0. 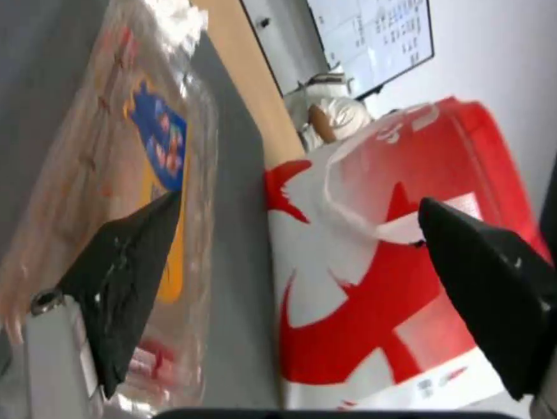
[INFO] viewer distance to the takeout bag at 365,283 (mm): 316
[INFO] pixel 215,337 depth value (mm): 263
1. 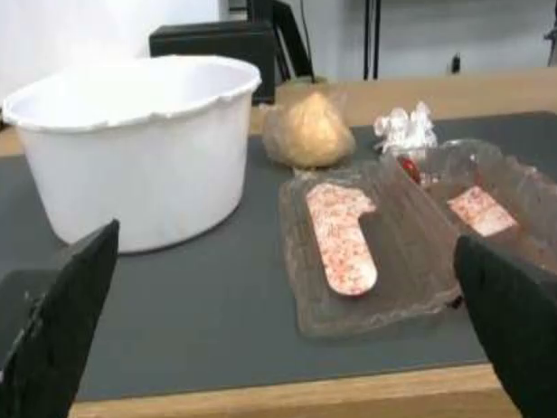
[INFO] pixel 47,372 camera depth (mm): 84
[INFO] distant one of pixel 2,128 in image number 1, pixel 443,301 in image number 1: pixel 2,128 in image number 1
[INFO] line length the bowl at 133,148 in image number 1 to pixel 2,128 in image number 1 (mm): 500
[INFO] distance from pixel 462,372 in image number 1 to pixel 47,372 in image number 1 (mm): 225
